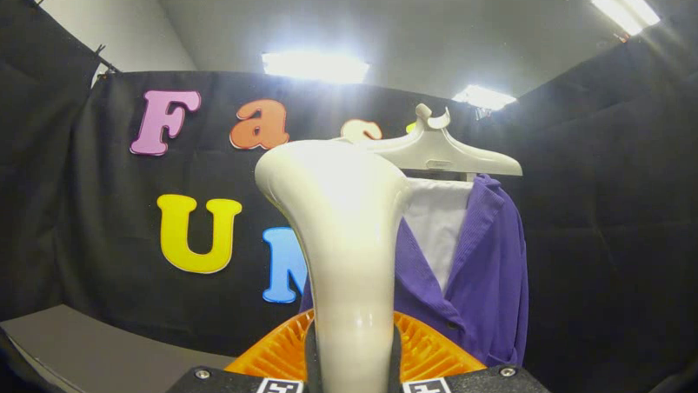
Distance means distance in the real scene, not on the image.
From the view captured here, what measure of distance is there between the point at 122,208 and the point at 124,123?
0.400 m

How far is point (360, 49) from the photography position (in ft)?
9.055

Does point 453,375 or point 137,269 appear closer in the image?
point 453,375

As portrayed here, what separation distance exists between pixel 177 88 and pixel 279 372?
4.209ft

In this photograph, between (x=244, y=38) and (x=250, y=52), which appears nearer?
(x=244, y=38)

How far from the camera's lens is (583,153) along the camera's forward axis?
65.8 centimetres

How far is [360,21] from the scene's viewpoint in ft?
7.462

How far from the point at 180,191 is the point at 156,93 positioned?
522 mm

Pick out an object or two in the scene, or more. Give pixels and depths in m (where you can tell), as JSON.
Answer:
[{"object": "steamer", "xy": [346, 270], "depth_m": 0.118}, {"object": "pale hanger", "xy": [442, 153]}, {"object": "purple shirt", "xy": [485, 279], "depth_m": 0.400}]

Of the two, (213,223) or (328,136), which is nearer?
(213,223)

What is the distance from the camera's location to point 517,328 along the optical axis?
395mm

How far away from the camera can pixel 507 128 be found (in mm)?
1090

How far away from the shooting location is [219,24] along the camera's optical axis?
83.69 inches

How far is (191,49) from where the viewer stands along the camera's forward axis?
8.034 ft

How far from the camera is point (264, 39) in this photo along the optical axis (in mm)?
2529

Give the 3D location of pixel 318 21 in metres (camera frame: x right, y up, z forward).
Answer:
(-0.307, 1.958, 2.279)

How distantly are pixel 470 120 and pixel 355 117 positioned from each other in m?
0.645

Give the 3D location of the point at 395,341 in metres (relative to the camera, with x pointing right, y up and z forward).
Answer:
(0.019, -0.069, 0.103)
